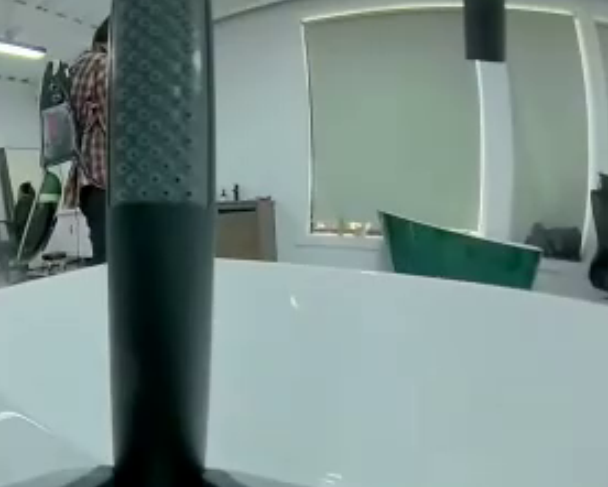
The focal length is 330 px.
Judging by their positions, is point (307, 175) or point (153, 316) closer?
point (153, 316)

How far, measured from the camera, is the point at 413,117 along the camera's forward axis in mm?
3429

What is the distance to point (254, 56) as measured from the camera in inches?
143.35

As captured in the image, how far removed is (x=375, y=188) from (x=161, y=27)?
3.62 metres

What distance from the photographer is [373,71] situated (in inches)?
135.92

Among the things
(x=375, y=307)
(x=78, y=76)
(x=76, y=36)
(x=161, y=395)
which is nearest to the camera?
(x=161, y=395)

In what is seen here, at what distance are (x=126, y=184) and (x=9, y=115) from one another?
5.76 m

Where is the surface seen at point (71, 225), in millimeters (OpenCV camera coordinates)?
(-3055, -354, 3788)

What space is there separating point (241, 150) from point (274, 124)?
18.23 inches

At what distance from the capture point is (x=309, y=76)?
3612mm

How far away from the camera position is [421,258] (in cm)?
276.0

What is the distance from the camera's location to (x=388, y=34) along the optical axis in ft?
11.01

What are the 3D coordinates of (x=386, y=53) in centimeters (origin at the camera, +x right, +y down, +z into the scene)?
(90.9, -184.3, 339.2)

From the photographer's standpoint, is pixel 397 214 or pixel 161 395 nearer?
pixel 161 395

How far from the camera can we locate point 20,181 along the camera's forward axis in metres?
3.63

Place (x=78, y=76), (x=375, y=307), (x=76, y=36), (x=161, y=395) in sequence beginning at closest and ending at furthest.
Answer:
1. (x=161, y=395)
2. (x=375, y=307)
3. (x=78, y=76)
4. (x=76, y=36)

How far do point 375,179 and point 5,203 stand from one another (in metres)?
4.76

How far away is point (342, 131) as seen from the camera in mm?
3615

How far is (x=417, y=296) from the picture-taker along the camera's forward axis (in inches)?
28.58

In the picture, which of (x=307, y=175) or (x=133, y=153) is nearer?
(x=133, y=153)

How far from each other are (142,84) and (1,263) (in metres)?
4.72

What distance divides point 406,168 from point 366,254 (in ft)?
3.00

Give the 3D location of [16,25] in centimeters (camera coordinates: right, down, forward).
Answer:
(-265.3, -253.2, 239.9)
